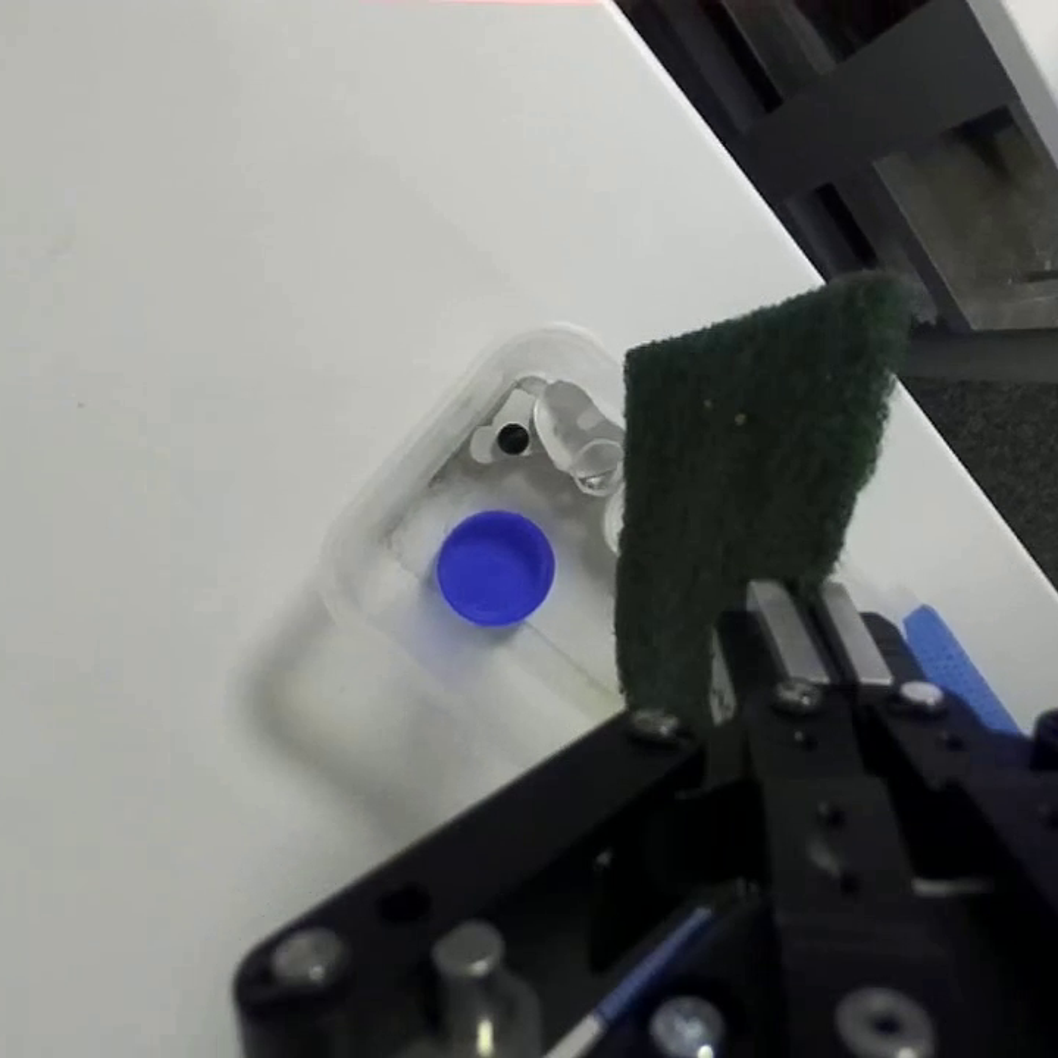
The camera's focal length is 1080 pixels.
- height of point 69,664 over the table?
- Its height is 0.0 centimeters.
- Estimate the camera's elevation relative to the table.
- It's 36.3 centimeters up.
